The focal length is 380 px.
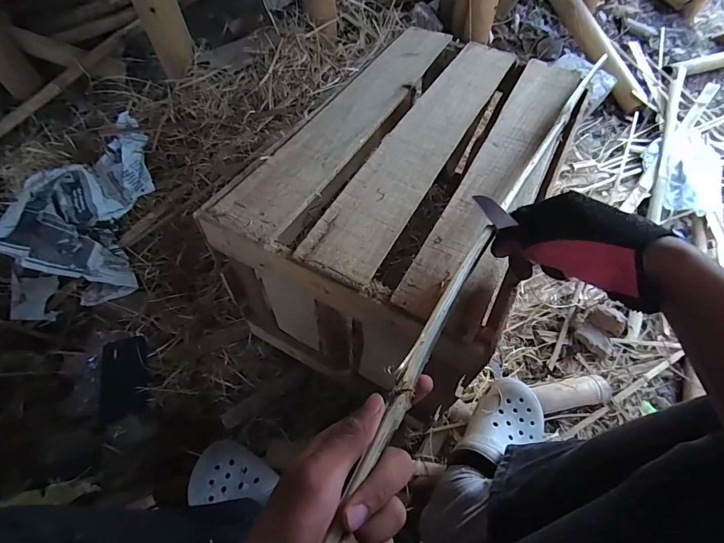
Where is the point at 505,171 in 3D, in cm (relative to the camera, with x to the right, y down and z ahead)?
(19.7, -13.7, 51.6)

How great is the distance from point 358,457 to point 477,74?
25.76 inches

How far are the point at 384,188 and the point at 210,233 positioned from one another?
0.225 metres

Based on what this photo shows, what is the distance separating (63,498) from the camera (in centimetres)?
56.2

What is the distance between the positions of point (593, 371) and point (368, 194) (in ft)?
2.242

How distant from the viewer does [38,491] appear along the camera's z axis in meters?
0.542

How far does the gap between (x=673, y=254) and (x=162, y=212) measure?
991 millimetres

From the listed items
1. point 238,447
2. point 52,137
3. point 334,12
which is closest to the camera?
point 238,447

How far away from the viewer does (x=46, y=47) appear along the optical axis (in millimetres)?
1207

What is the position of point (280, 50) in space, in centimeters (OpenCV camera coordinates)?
(-24.3, -66.0, 112.4)

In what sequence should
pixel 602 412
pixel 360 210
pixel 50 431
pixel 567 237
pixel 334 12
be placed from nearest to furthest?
pixel 567 237
pixel 360 210
pixel 50 431
pixel 602 412
pixel 334 12

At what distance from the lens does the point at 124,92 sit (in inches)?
46.77

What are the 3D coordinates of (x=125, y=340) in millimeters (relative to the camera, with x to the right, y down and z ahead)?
(-491, 144, 782)

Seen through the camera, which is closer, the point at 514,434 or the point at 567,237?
the point at 567,237

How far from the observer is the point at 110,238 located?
0.875 meters

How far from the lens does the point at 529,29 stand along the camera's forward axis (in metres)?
1.473

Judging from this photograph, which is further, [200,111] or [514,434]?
[200,111]

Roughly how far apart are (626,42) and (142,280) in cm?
199.0

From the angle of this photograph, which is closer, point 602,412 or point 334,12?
point 602,412

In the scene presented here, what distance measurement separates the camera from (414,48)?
2.322 ft

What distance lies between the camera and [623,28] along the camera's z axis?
1.573 metres

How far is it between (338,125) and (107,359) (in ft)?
2.175

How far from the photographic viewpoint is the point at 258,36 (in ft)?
3.772
